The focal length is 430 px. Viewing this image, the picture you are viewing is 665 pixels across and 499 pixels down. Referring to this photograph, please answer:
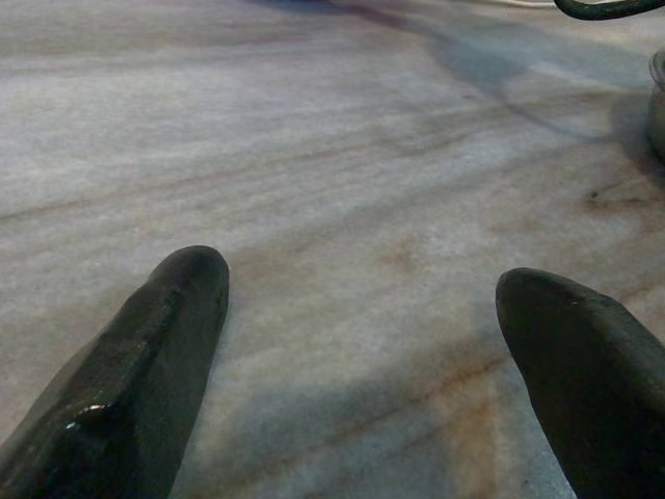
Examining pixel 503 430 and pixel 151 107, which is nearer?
pixel 503 430

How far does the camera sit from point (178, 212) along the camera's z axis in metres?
0.122

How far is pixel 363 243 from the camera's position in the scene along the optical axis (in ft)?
0.412

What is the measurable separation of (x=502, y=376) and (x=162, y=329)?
0.081m

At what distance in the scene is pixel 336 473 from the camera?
8.3 centimetres

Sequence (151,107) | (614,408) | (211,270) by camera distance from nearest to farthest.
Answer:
(614,408) < (211,270) < (151,107)

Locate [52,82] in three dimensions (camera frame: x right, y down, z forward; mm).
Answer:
(-105, -61, 154)

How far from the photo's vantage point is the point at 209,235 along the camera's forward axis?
118 mm

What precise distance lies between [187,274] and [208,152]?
71 millimetres

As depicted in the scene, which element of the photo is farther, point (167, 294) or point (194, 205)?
point (194, 205)

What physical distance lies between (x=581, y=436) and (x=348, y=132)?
0.418 feet

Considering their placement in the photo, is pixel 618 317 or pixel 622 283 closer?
pixel 618 317

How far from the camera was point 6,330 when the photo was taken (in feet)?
0.296

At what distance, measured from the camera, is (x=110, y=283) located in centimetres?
10.2

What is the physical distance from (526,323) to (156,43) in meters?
0.190

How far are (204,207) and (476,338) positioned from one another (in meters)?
0.086

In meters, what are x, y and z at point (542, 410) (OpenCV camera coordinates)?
(0.041, 0.032, 0.082)

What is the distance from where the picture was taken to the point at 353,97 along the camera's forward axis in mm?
183

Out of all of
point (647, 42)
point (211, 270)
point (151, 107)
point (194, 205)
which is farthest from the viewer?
point (647, 42)

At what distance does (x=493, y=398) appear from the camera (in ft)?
0.325

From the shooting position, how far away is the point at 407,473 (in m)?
0.085

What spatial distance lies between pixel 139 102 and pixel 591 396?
16.4 cm

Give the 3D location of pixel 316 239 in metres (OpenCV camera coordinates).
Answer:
(-0.006, -0.002, 0.123)
